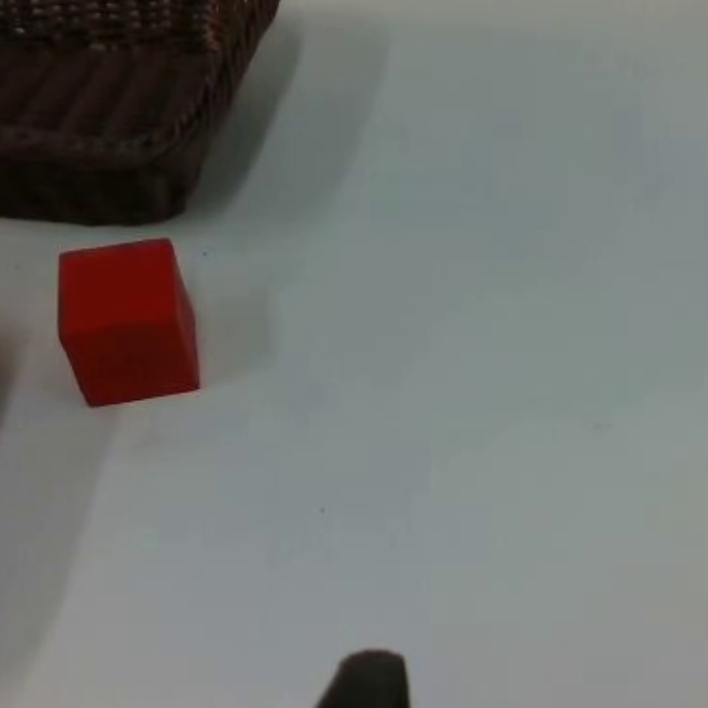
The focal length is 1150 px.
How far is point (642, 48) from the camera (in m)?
0.671
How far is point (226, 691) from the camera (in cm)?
41.5
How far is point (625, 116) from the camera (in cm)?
63.0
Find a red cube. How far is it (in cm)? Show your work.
Pixel: (130, 319)
Endpoints: (115, 246), (136, 398)
Size in pixels = sqrt((136 - 115)^2 + (398 - 246)^2) = 153 px
Actual size: about 6.6 cm
Distance = focal length * actual size / size in pixels = 1150 * 6.6 / 153 = 49.6 cm
